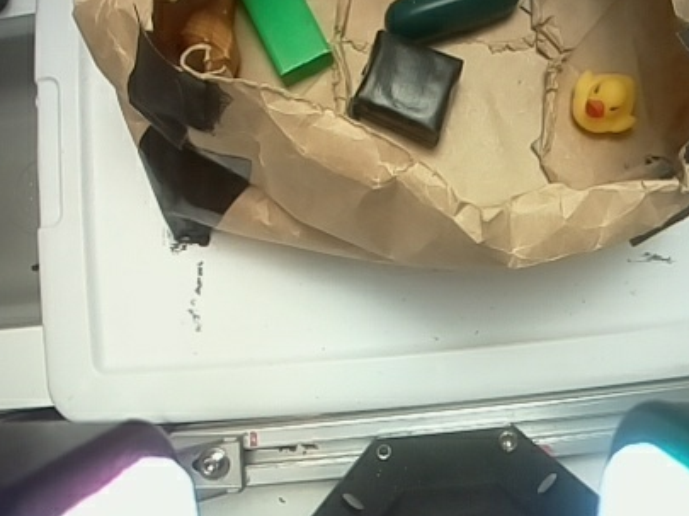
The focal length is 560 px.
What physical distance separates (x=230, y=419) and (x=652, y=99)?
27.7cm

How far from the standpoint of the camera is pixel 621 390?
0.284 meters

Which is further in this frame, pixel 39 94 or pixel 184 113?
pixel 39 94

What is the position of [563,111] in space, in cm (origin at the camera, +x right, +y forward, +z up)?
(11.7, 29.0, 7.8)

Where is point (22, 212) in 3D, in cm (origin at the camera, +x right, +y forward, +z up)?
(-19.0, 33.4, 2.7)

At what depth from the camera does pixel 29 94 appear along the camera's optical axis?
34.0 cm

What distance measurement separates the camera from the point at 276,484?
29.1cm

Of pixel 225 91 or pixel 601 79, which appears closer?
pixel 225 91

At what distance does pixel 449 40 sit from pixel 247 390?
0.217 metres

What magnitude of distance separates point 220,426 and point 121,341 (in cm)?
6.9

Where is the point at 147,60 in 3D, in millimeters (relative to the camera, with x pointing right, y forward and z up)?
(-68, 193, 67)

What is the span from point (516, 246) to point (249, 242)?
0.160 meters

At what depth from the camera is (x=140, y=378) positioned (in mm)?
299

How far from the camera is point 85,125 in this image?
1.031ft

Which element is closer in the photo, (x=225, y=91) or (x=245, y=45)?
(x=225, y=91)

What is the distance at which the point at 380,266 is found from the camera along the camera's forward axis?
29.6 cm

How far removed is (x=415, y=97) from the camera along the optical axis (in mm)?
278

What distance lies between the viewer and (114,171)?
0.311 metres

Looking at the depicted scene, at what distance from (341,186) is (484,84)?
15.0 cm

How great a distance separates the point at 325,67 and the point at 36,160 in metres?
0.181

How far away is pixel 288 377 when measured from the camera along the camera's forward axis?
294 millimetres
